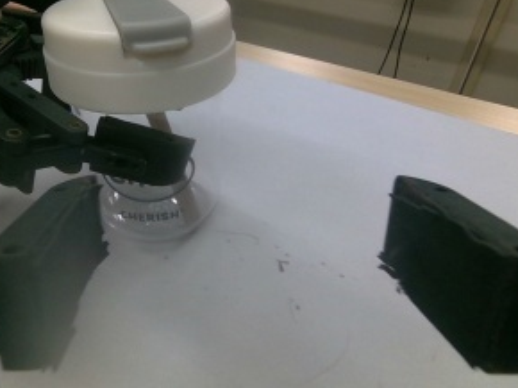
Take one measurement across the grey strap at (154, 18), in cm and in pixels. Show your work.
Real size ≈ 2.5 cm
Endpoints: (115, 24), (186, 14)
Apparent size = √((186 - 115)² + (24 - 14)²) = 72 px
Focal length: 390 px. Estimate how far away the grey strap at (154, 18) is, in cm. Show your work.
Distance = focal length × real size / apparent size = 390 × 2.5 / 72 = 13.5 cm
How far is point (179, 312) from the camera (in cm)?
17.4
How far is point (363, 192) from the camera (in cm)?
24.1
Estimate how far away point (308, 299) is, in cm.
18.0
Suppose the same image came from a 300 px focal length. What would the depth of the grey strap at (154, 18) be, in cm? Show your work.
Distance = focal length × real size / apparent size = 300 × 2.5 / 72 = 10.4 cm
